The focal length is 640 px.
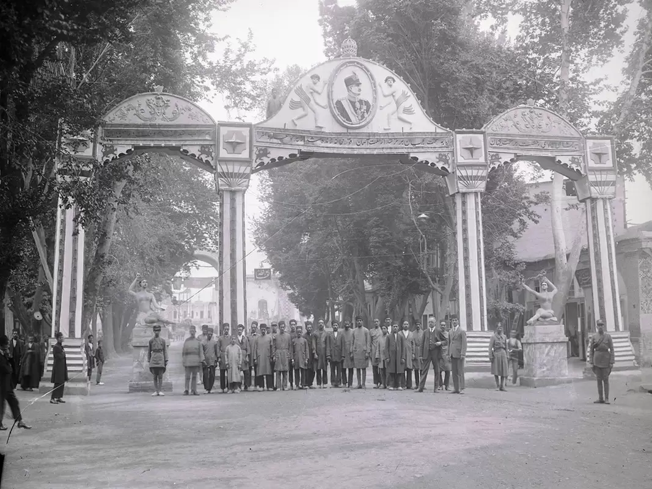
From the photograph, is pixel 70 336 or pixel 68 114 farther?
pixel 70 336

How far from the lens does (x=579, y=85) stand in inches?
713

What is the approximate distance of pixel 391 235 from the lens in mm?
22356

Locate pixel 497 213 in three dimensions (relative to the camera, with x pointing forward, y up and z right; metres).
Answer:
(20.65, 0.99, 5.48)

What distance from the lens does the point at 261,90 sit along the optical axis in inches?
761

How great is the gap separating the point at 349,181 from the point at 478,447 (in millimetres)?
16504

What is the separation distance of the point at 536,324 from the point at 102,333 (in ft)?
74.0

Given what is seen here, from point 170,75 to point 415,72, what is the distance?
766 centimetres

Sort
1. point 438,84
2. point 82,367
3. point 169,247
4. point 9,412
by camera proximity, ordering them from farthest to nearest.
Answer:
point 169,247
point 438,84
point 82,367
point 9,412

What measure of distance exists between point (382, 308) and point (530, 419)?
1855 centimetres

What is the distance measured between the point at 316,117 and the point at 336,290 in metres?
14.5

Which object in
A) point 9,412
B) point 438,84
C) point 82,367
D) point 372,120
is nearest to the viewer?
point 9,412

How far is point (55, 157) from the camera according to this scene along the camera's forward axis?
29.4ft

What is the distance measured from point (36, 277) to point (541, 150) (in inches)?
506

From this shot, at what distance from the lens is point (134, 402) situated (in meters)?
11.4

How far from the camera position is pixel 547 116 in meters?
15.4

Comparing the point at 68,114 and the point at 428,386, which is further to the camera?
the point at 428,386

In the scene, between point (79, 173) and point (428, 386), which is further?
point (428, 386)

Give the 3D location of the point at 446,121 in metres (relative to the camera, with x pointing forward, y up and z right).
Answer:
(19.72, 3.75, 3.70)

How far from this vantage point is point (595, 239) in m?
15.3

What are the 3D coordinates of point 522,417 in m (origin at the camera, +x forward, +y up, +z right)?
(9.03, -2.43, 2.76)

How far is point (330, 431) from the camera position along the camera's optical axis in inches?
310

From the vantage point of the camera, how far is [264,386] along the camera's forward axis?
14048 mm
